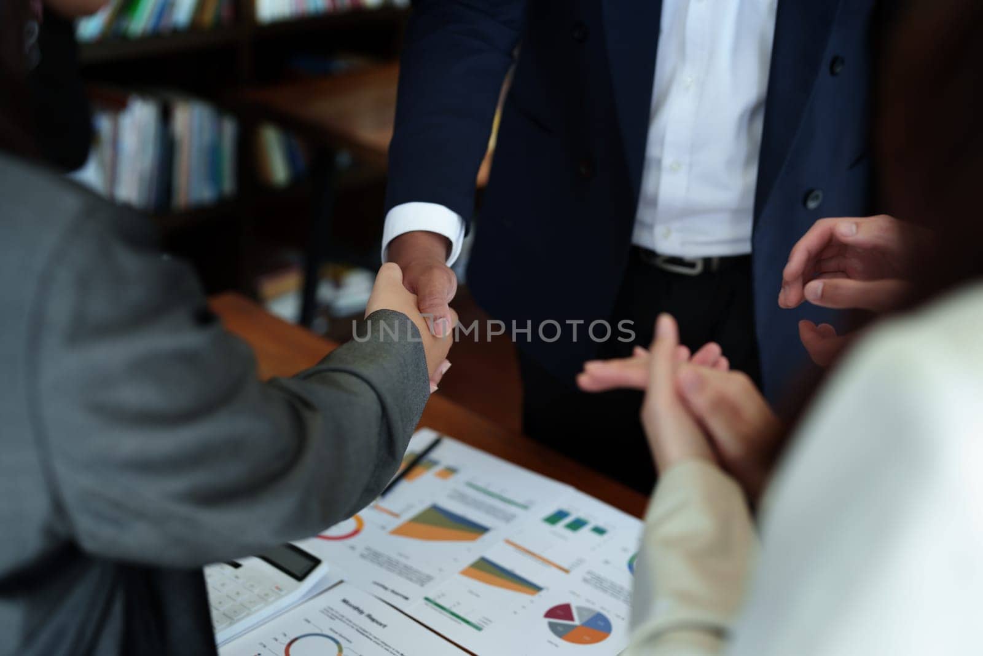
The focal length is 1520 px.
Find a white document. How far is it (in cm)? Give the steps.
Pixel: (435, 521)
Edges: (332, 567), (533, 472)
Apparent size = √((533 - 332)² + (567 - 472)²) = 222 px
Real size ≈ 23.4 cm
Depth = focal length × real size / apparent size = 1520 × 23.4 / 222 = 160.2 cm
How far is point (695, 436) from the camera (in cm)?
112.2
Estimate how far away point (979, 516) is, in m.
0.898
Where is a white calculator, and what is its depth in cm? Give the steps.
Pixel: (260, 587)
Edges: (211, 609), (322, 562)
Apparent size = √((322 - 211)² + (609 - 562)²) = 121 px
Real size ≈ 11.7 cm
Depth = focal length × real size / apparent size = 1520 × 11.7 / 121 = 147.0 cm
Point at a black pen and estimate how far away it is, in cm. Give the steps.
Pixel: (411, 465)
Edges: (378, 497), (442, 436)
Apparent size = √((442 - 378)² + (497 - 436)²) = 88 px
Real size ≈ 9.9 cm
Depth = focal length × real size / apparent size = 1520 × 9.9 / 88 = 171.0 cm
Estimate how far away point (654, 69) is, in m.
1.640
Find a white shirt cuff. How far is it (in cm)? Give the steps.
Pixel: (424, 222)
Edges: (386, 219), (463, 229)
Apparent size = √((463 - 386)² + (229 - 219)²) = 78 px
Real size ≈ 8.6 cm
Depth = focal length × real size / apparent size = 1520 × 8.6 / 78 = 167.6 cm
